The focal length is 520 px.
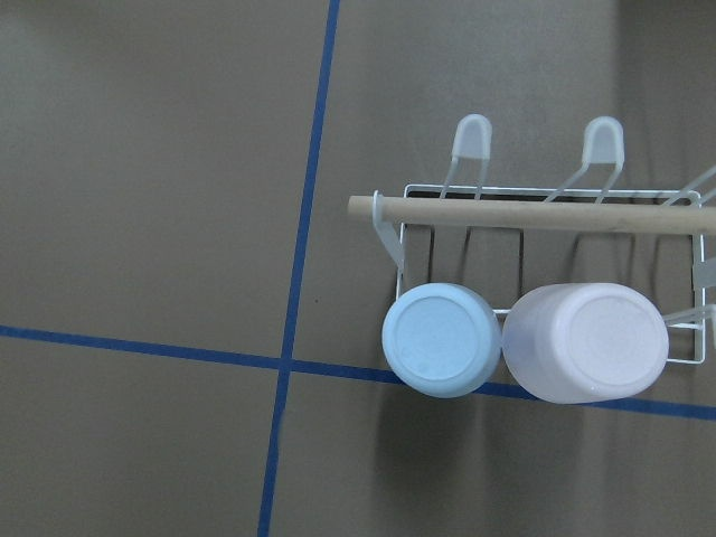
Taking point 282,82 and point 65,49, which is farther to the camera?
point 65,49

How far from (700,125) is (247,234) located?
391 mm

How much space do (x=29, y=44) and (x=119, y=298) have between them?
30.6cm

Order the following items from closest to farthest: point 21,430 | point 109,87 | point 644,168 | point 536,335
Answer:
1. point 536,335
2. point 644,168
3. point 21,430
4. point 109,87

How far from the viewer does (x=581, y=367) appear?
0.253m

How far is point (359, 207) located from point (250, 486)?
282 millimetres

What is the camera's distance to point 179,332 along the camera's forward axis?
1.527 ft

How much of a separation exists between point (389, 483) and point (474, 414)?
0.287ft

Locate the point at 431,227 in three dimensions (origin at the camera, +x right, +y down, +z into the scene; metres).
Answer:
(0.061, -0.033, 0.441)

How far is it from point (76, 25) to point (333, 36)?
0.928 ft

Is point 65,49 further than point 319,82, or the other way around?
point 65,49

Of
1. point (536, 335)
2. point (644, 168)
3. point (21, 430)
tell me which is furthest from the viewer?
point (21, 430)

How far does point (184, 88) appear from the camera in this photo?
1.669 feet

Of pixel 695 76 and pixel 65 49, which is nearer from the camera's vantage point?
pixel 695 76

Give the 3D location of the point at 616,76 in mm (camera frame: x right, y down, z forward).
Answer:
(218, -161, 437)

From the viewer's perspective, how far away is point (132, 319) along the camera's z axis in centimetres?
47.6

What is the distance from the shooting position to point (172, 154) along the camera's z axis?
1.636 ft

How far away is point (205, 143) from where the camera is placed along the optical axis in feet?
1.621

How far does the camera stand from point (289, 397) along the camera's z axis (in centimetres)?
43.8

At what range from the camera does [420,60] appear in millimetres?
470

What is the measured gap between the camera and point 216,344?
1.502 ft

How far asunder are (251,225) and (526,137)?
254 mm

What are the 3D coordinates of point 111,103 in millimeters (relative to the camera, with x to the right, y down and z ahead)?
(-250, -165, 521)
